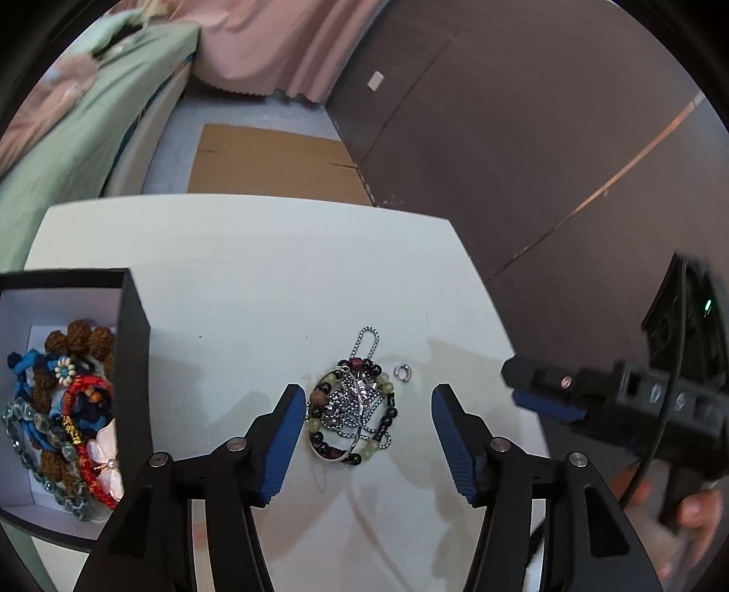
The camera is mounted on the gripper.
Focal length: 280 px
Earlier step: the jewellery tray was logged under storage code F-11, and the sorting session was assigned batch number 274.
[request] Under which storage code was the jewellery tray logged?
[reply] The jewellery tray was logged under storage code F-11.
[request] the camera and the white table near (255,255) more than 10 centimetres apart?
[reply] yes
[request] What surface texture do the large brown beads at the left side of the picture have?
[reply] Rough and bumpy
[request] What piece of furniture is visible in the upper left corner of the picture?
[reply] A bed
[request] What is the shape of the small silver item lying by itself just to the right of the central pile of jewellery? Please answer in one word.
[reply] Round
